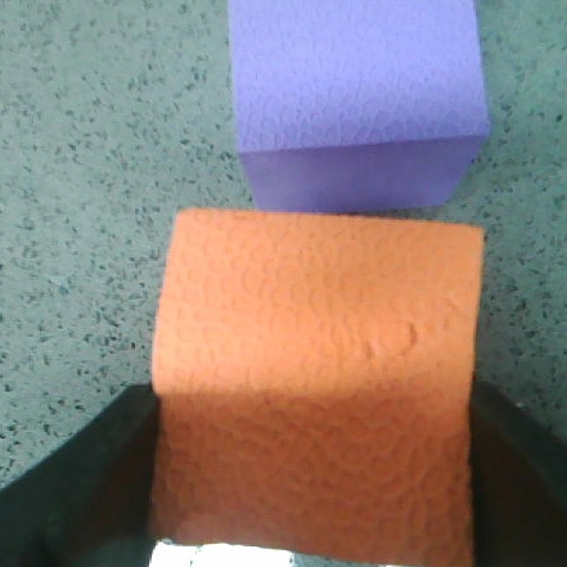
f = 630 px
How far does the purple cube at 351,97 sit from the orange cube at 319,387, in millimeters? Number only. 76
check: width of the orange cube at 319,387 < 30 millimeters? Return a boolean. false
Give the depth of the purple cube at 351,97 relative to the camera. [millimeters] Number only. 150
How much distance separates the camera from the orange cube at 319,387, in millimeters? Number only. 106
